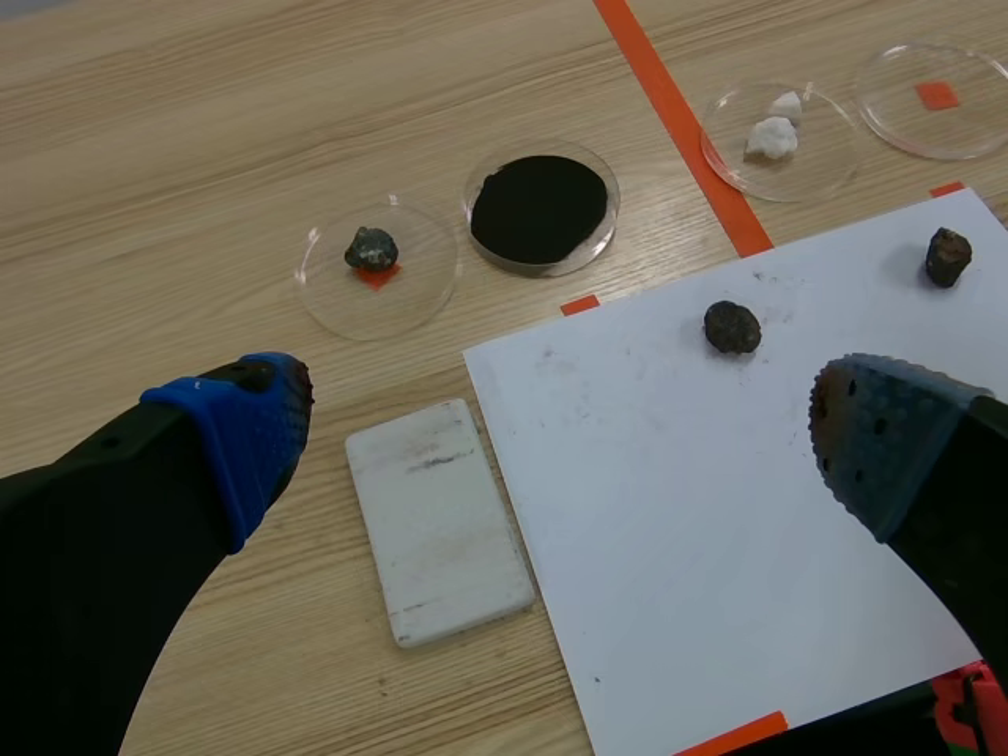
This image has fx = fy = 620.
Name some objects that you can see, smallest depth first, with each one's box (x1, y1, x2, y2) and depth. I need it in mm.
1. white paper sheet: [466, 191, 1008, 756]; 273 mm
2. dark brown rock: [704, 301, 762, 354]; 302 mm
3. dark brown rock: [925, 228, 972, 288]; 306 mm
4. dark brown rock: [345, 227, 398, 272]; 338 mm
5. clear petri dish: [295, 195, 460, 340]; 345 mm
6. white rock: [745, 117, 799, 159]; 356 mm
7. black powder: [471, 156, 608, 265]; 357 mm
8. clear petri dish: [701, 82, 858, 202]; 360 mm
9. white rock: [769, 91, 802, 126]; 368 mm
10. clear petri dish: [857, 43, 1008, 161]; 370 mm

